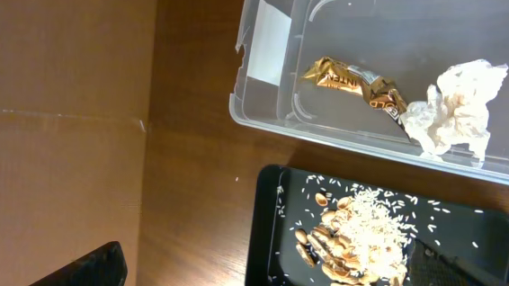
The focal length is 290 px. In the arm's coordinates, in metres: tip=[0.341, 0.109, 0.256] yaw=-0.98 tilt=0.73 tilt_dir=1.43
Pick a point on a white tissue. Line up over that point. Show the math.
White tissue: at (458, 108)
Going straight down, the gripper lands at: (401, 186)
Gap right in the picture ≈ 0.051 m
Gap up in the picture ≈ 0.074 m
Picture right, in the arm's axes = (cos(yaw), sin(yaw)) = (cos(-0.98), sin(-0.98)) = (0.557, -0.830)
Picture up, in the arm's axes = (-sin(yaw), cos(yaw)) = (0.830, 0.557)
Move = gap right * picture right + gap up * picture up = 0.051 * (0.557, -0.830) + 0.074 * (0.830, 0.557) = (0.090, -0.001) m
Goal = tip + move = (0.341, 0.109) + (0.090, -0.001) = (0.431, 0.108) m
Length of the move = sqrt(0.090^2 + (-0.001)^2) = 0.090 m
Lined up to begin with (within 0.02 m)? 0.090 >= 0.02, so no
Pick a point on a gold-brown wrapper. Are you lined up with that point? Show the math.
Gold-brown wrapper: at (354, 83)
Going straight down, the gripper lands at: (401, 186)
Gap right in the picture ≈ -0.045 m
Gap up in the picture ≈ 0.112 m
Picture right, in the arm's axes = (cos(yaw), sin(yaw)) = (cos(-0.98), sin(-0.98)) = (0.557, -0.830)
Picture up, in the arm's axes = (-sin(yaw), cos(yaw)) = (0.830, 0.557)
Move = gap right * picture right + gap up * picture up = -0.045 * (0.557, -0.830) + 0.112 * (0.830, 0.557) = (0.068, 0.100) m
Goal = tip + move = (0.341, 0.109) + (0.068, 0.100) = (0.409, 0.209) m
Length of the move = sqrt(0.068^2 + 0.100^2) = 0.121 m
Lined up (within 0.02 m)? 0.121 >= 0.02, so no
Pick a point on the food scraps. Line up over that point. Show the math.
Food scraps: at (354, 246)
Going straight down, the gripper lands at: (401, 186)
Gap right in the picture ≈ -0.047 m
Gap up in the picture ≈ -0.071 m
Picture right, in the arm's axes = (cos(yaw), sin(yaw)) = (cos(-0.98), sin(-0.98)) = (0.557, -0.830)
Picture up, in the arm's axes = (-sin(yaw), cos(yaw)) = (0.830, 0.557)
Move = gap right * picture right + gap up * picture up = -0.047 * (0.557, -0.830) + (-0.071) * (0.830, 0.557) = (-0.085, -0.001) m
Goal = tip + move = (0.341, 0.109) + (-0.085, -0.001) = (0.256, 0.108) m
Length of the move = sqrt((-0.085)^2 + (-0.001)^2) = 0.085 m
Lined up to begin with (within 0.02 m)? 0.085 >= 0.02, so no
